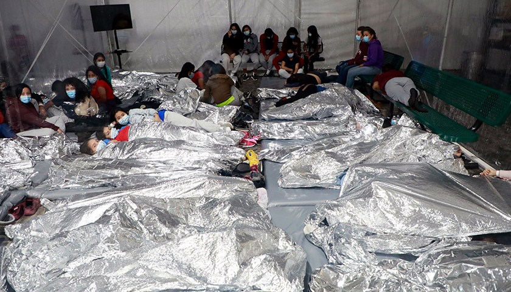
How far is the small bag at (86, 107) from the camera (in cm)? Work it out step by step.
Edge pixels: (74, 108), (98, 108)
True size: about 26.0 cm
Size in the image = 98 - 74 = 24 px
Focal length: about 360 px
Distance = focal length * true size / size in the image = 360 * 26.0 / 24 = 390.0 cm
